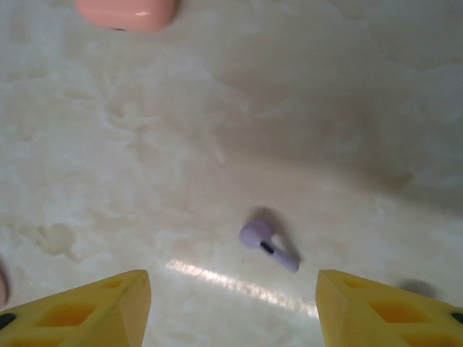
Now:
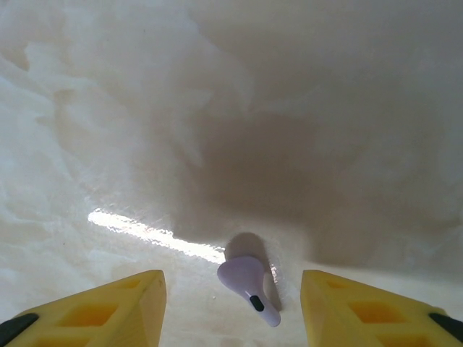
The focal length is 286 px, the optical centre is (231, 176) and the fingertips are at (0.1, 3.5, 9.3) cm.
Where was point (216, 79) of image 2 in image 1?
[227, 103]
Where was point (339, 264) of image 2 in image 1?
[334, 220]
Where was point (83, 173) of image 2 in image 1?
[152, 177]
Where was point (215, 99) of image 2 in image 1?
[228, 115]
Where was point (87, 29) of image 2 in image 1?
[154, 88]
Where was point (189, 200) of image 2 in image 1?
[218, 187]
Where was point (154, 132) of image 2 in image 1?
[193, 143]
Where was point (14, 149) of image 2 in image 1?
[114, 167]
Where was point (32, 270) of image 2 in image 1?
[121, 252]
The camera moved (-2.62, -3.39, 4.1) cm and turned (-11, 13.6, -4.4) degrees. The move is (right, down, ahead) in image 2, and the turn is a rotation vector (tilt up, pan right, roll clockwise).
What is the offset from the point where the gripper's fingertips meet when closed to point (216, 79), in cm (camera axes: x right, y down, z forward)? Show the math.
Same point in image 1: (227, 103)
Lens distortion: small
With the camera's turn undone = (227, 103) rotated by (11, -13.6, 4.4) degrees = (163, 34)
Shift in x = 163 - 216 = -53 px
Pixels from centre = 163 - 231 = -68 px
Depth = (focal length · move right - pixels from centre · move ahead) / shift = (286 · (-2.62) - (-68) · 4.1) / (-53) = (-749.32 - (-278.8)) / (-53) = -470.52 / (-53) = 8.9 cm
Right of the camera = (x - centre x) · depth / focal length = (216 - 231) · 8.9 / 286 = -0.5 cm
Down from the camera = (y - centre y) · depth / focal length = (79 - 176) · 8.9 / 286 = -3.0 cm
From the fingertips = (right, down, depth) - fingertips = (-0.5, -3.0, 8.9) - (0.1, 3.5, 9.3) = (-0.6, -6.5, -0.4) cm
Between the fingers? no
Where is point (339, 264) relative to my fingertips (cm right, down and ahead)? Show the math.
Same point in image 1: (334, 220)
Lens distortion: small
With the camera's turn undone = (334, 220) rotated by (11, -13.6, 4.4) degrees = (260, 168)
Shift in y = 168 - 264 = -96 px
Pixels from centre = 168 - 176 = -8 px
Depth = (focal length · move down - pixels from centre · move ahead) / shift = (286 · (-3.39) - (-8) · 4.1) / (-96) = (-969.54 - (-32.8)) / (-96) = -936.74 / (-96) = 9.8 cm
Right of the camera = (x - centre x) · depth / focal length = (339 - 231) · 9.8 / 286 = 3.7 cm
Down from the camera = (y - centre y) · depth / focal length = (264 - 176) · 9.8 / 286 = 3.0 cm
From the fingertips = (right, down, depth) - fingertips = (3.7, 3.0, 9.8) - (0.1, 3.5, 9.3) = (3.6, -0.5, 0.5) cm
Between the fingers? maybe
